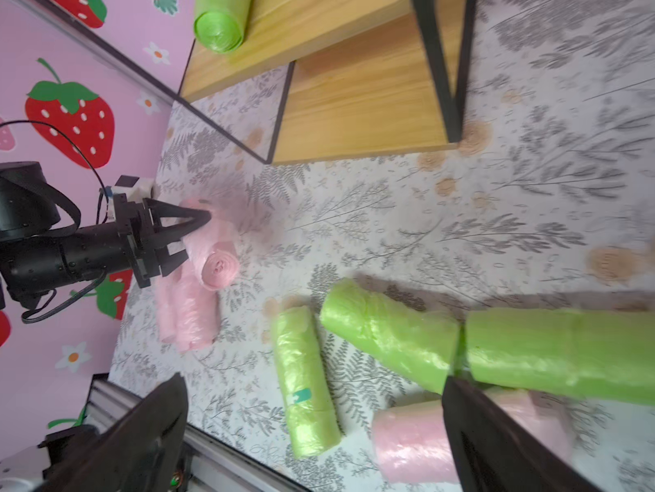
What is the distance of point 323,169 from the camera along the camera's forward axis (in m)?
0.41

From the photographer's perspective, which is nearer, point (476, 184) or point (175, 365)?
point (476, 184)

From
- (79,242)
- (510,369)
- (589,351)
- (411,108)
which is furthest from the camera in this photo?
(411,108)

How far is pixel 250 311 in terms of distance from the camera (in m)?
0.42

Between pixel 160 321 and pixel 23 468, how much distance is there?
0.21m

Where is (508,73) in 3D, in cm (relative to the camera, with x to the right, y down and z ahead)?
(19.4, -17.3, 30.5)

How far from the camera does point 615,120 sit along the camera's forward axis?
0.25 metres

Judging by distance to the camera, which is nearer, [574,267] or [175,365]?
[574,267]

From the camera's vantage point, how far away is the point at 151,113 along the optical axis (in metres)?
0.76

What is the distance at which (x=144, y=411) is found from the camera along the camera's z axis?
2.90 inches

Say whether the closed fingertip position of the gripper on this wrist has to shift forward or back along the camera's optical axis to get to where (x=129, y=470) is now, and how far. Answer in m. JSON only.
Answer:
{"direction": "back", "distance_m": 0.029}

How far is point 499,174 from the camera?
0.29 meters

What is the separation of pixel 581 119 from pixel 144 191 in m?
0.46

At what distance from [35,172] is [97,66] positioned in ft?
2.03

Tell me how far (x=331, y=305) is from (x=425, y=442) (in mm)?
133

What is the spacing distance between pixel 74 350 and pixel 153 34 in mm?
710

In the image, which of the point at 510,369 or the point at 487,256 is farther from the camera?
the point at 487,256

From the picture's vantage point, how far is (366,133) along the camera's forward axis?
0.37m

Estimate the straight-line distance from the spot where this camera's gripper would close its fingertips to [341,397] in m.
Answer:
0.25

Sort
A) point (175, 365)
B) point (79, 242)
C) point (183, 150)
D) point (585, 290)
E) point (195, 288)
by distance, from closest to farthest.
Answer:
point (585, 290), point (79, 242), point (195, 288), point (175, 365), point (183, 150)

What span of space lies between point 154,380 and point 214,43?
20.96 inches

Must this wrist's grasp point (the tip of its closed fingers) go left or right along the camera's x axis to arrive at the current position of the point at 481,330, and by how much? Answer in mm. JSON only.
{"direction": "right", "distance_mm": 126}

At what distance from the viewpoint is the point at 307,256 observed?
386mm

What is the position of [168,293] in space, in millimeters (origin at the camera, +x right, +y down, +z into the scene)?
(-278, 77, 464)

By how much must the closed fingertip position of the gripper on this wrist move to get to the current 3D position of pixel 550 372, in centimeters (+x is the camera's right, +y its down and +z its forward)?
(15.9, 3.2, 10.5)

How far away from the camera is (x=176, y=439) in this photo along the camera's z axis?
0.09 meters

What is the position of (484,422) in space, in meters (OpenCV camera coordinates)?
(0.042, 0.044, 0.078)
